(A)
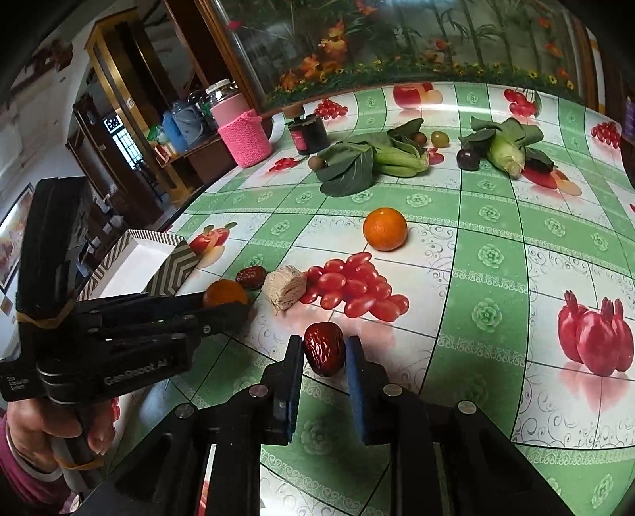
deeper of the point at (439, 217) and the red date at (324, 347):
point at (439, 217)
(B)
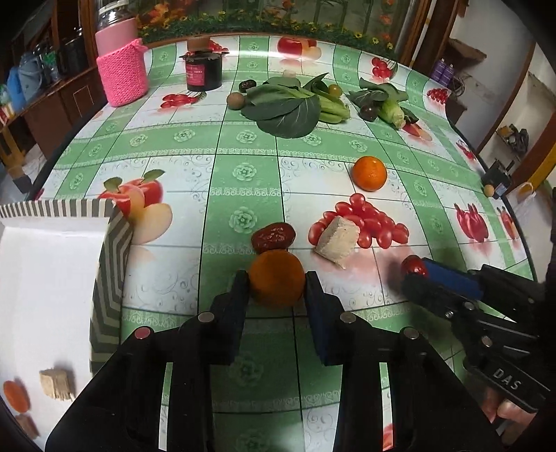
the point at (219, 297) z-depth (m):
0.096
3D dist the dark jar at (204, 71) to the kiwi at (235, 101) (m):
0.091
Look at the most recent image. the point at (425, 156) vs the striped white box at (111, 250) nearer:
striped white box at (111, 250)
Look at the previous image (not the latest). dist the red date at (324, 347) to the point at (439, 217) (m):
0.148
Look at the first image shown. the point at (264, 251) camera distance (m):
0.229
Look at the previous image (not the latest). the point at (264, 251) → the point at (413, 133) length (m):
0.243
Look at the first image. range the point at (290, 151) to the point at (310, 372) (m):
0.407
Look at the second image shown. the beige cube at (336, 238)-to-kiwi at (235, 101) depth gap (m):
0.096
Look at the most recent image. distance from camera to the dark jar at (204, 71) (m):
0.236
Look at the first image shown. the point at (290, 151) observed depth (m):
0.410
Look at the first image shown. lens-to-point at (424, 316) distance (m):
0.137
